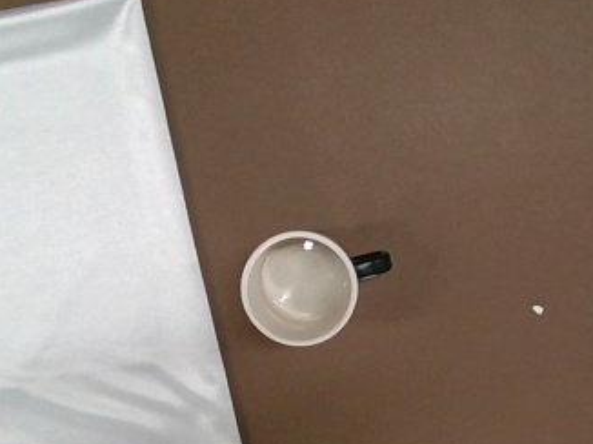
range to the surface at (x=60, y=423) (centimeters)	68.5
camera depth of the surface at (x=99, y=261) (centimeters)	67.7
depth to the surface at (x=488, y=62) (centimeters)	64.1
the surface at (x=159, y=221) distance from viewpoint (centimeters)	67.0
